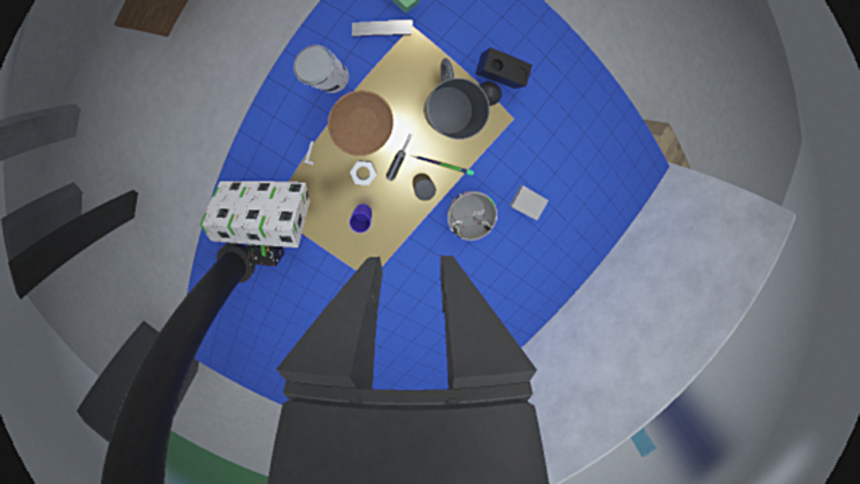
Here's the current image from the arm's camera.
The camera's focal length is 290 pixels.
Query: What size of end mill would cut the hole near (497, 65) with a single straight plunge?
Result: 21 millimeters.
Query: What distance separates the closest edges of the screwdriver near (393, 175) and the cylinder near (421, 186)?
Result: 28 millimeters.
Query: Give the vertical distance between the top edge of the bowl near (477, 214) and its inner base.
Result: 34 millimeters.
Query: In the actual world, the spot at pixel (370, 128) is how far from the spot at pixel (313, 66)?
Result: 167 millimeters.
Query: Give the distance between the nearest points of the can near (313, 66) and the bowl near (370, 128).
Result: 15 millimeters.
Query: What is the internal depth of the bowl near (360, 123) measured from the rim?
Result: 24 millimeters.
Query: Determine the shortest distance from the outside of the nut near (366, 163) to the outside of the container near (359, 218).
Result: 39 millimeters.
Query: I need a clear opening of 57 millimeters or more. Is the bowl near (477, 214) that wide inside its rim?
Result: Yes.
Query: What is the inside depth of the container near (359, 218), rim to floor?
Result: 49 millimeters.
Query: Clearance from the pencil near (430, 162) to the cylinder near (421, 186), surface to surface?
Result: 19 millimeters.
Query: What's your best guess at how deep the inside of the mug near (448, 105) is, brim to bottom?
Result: 83 millimeters.
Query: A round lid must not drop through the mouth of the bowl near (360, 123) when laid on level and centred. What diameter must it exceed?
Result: 101 millimeters.
